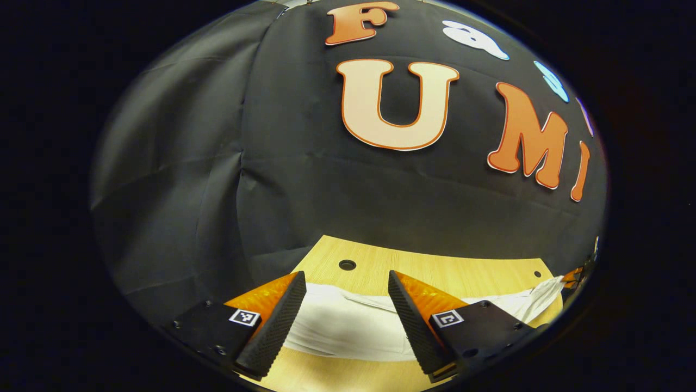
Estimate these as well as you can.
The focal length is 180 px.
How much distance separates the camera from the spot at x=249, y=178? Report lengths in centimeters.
40.9 centimeters
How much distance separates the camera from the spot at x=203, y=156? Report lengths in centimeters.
34.7 centimeters
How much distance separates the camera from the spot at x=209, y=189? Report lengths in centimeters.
38.4 centimeters
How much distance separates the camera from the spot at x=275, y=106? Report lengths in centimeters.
32.3 centimeters
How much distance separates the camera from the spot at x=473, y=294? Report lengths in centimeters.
27.4 centimeters
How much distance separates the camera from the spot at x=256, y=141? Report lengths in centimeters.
36.1 centimeters
